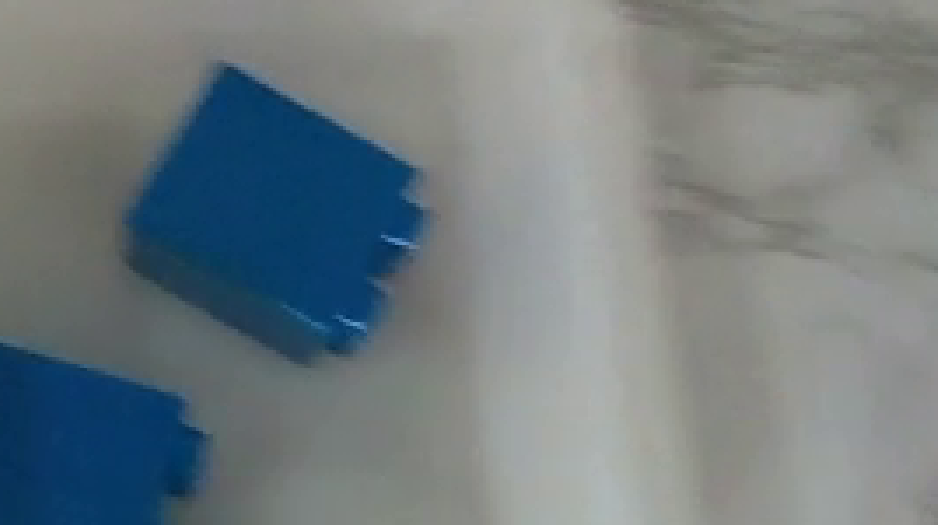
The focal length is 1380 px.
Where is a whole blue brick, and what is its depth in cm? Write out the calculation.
Location: (267, 215)
Endpoints: (161, 154), (384, 279)
Size in pixels = √((384 - 161)² + (279 - 154)²) = 256 px
Actual size ≈ 4.1 cm
Depth = focal length · actual size / size in pixels = 1380 · 4.1 / 256 = 22.1 cm
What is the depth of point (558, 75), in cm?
18.8
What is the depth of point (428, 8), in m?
0.224
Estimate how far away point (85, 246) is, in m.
0.247
